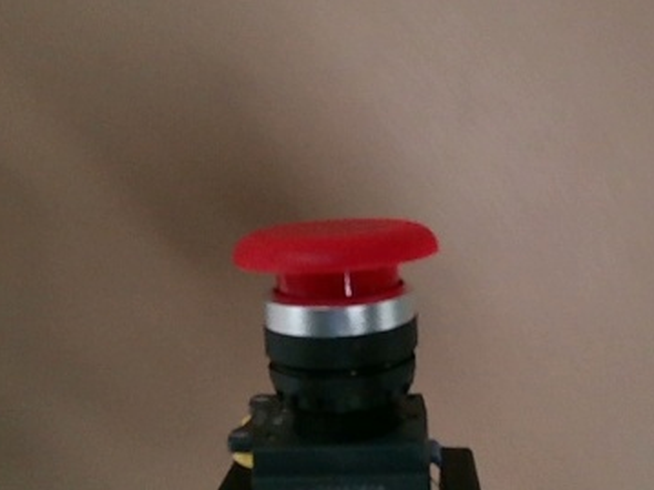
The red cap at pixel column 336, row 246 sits 126 mm from the camera.
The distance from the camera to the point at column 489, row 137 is 321 mm.
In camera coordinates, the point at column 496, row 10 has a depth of 310 mm.
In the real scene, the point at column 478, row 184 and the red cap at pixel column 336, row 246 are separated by 212 mm, point to point.
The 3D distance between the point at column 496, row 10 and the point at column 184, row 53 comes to 141 mm.
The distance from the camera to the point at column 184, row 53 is 322 mm.
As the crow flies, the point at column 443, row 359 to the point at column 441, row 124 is 113 mm.
